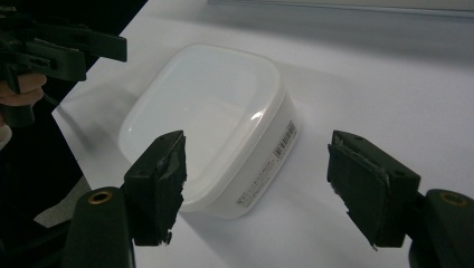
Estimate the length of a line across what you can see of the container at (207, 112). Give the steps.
Physical size ≈ 13.4 cm
Edge pixels: (153, 79), (277, 175)
Size in the image = sqrt((277 - 153)^2 + (175 - 79)^2) = 157 px
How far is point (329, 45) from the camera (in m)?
0.222
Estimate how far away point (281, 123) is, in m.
0.165
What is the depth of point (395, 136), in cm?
16.1
